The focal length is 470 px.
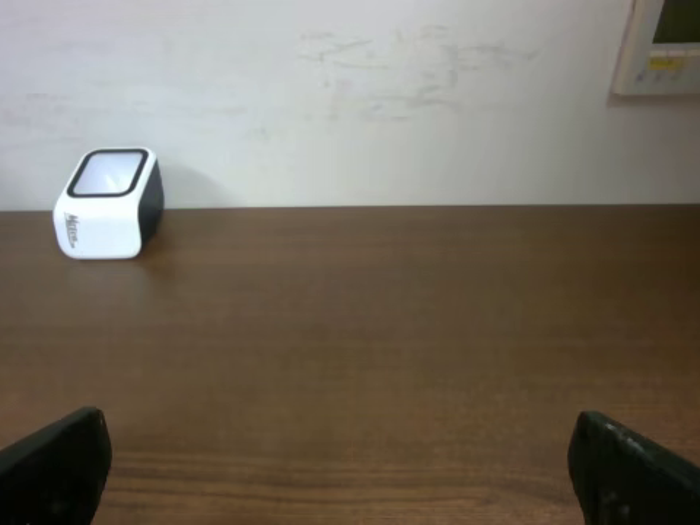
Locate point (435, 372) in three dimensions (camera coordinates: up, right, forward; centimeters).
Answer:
(-8.2, 6.4, 35.6)

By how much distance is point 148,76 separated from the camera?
1.805 feet

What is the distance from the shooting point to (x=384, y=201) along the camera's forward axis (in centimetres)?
63.6

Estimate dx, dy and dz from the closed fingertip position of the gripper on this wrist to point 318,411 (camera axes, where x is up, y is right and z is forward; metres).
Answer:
(-0.067, -0.019, 0.227)

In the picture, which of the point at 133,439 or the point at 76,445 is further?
the point at 133,439

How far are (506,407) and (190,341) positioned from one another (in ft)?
0.817

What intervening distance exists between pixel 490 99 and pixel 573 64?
0.100 meters

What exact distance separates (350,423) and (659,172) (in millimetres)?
557

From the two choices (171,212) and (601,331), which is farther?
(171,212)

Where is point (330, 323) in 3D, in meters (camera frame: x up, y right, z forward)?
(-0.052, -0.017, 0.410)

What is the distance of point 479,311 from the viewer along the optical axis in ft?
1.399

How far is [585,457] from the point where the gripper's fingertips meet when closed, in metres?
0.048

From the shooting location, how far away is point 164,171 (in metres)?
0.608

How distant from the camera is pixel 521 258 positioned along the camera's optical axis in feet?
1.674

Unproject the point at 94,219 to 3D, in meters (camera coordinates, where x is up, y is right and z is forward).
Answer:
(0.045, -0.268, 0.485)

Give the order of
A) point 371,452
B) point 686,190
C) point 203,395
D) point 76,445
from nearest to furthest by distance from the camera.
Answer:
point 76,445, point 371,452, point 203,395, point 686,190

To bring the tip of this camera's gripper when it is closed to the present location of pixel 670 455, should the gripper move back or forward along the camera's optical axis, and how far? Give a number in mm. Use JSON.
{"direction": "back", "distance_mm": 21}

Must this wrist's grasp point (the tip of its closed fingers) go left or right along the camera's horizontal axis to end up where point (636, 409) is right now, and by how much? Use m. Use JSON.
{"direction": "right", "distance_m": 0.199}

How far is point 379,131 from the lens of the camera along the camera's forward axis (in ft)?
1.933

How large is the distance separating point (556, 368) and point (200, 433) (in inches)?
10.32

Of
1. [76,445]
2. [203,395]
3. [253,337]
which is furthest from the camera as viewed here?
[253,337]

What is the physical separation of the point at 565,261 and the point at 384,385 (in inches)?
10.73

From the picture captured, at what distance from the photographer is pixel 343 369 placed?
359 mm

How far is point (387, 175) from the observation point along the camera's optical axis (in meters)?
0.618

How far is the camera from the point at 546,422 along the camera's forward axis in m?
0.317

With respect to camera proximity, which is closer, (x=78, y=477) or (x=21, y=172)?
(x=78, y=477)

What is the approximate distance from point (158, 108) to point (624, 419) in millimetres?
567
